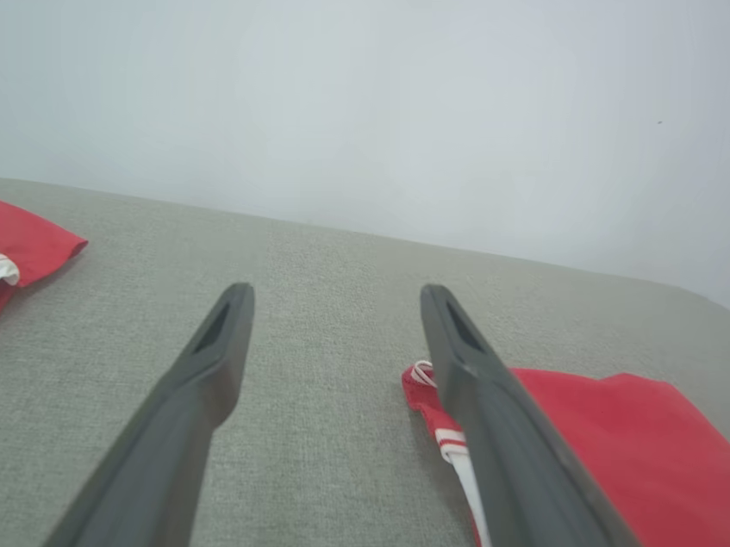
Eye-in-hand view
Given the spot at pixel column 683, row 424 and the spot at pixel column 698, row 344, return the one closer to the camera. the spot at pixel column 683, row 424
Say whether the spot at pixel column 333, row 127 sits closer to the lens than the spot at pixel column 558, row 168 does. yes
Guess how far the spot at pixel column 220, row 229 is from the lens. 15 inches
